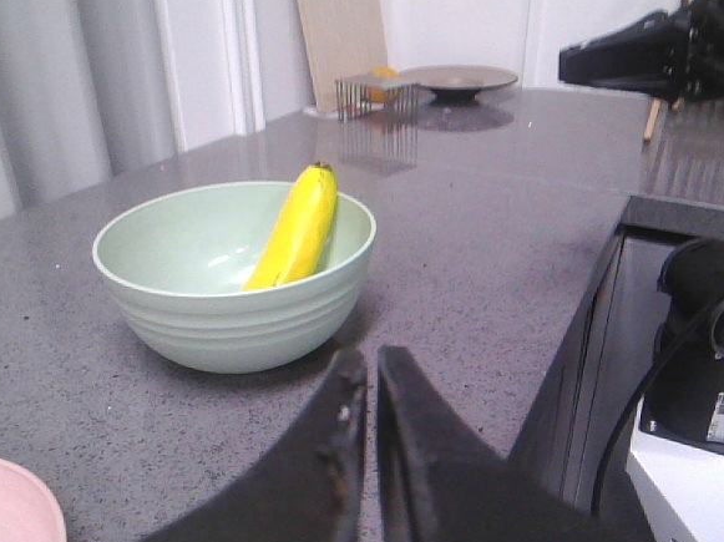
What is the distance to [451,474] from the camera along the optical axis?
71 mm

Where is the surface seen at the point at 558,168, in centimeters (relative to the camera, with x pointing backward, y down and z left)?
(-88.9, -14.9, -28.7)

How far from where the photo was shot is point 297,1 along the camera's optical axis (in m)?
1.060

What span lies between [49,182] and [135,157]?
0.128 m

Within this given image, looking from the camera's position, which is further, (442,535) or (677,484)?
(677,484)

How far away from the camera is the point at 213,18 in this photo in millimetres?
907

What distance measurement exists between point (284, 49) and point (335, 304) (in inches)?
30.95

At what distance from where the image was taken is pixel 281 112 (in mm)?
1107

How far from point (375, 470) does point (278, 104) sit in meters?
1.052

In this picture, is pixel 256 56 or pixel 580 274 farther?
pixel 256 56

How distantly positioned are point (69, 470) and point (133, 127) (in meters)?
0.605

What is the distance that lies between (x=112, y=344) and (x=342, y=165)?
1.624 ft

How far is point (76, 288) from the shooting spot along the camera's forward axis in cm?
55.2

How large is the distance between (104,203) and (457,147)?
536 millimetres

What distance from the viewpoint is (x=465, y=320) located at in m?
0.520

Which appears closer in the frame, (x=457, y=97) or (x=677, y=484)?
(x=677, y=484)

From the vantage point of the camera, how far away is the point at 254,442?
384mm

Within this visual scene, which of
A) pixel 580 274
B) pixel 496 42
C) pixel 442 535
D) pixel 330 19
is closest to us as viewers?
pixel 442 535

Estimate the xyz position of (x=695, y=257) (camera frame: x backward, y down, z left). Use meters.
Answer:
(-0.499, -0.011, -0.270)

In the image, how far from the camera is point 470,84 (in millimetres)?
1255

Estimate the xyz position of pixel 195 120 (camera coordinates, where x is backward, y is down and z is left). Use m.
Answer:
(-0.937, -0.231, 0.255)

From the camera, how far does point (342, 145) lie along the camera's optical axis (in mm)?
984

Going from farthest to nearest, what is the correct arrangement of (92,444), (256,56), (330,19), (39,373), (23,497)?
(330,19) → (256,56) → (39,373) → (92,444) → (23,497)
